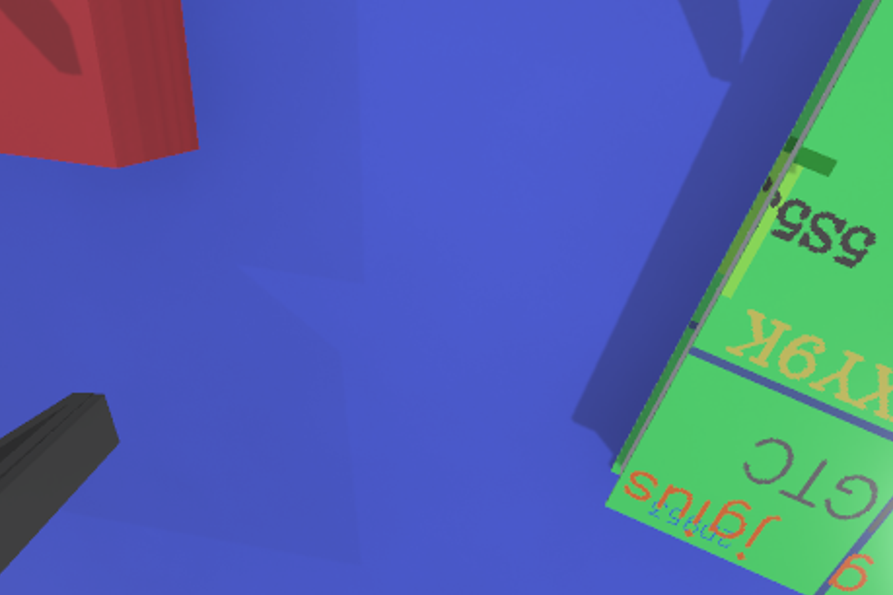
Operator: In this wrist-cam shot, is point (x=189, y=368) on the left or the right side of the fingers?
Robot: left
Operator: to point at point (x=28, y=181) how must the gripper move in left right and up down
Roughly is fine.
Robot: left 111 millimeters, up 9 millimeters
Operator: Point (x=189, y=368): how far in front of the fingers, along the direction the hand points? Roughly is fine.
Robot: approx. 70 millimeters
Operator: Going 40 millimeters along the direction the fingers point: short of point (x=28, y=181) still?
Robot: yep
